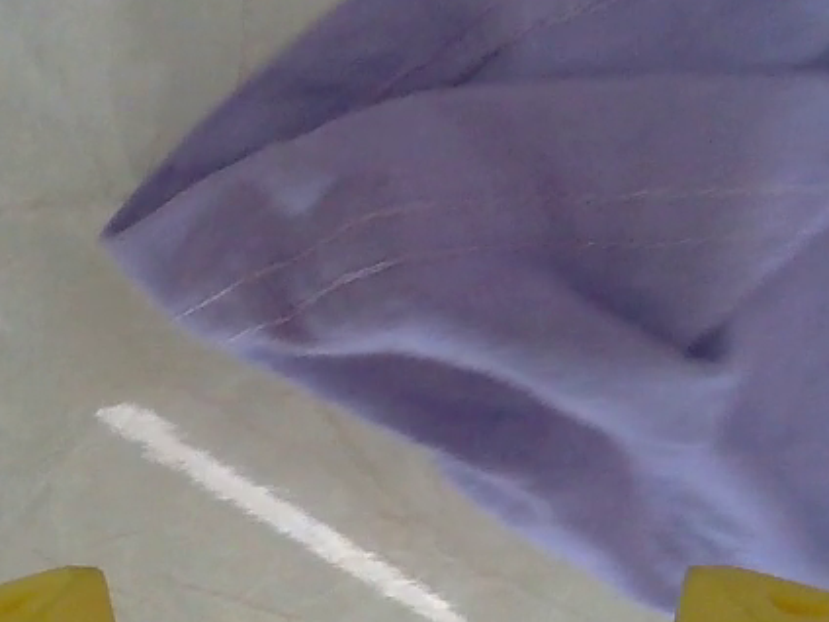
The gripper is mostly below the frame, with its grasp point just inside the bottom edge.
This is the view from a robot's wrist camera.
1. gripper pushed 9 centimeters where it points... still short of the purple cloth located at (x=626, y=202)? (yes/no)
No
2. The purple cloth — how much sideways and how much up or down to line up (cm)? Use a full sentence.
In its own frame, the gripper should go toward the purple cloth by 3.6 centimeters to the right and 3.7 centimeters up.
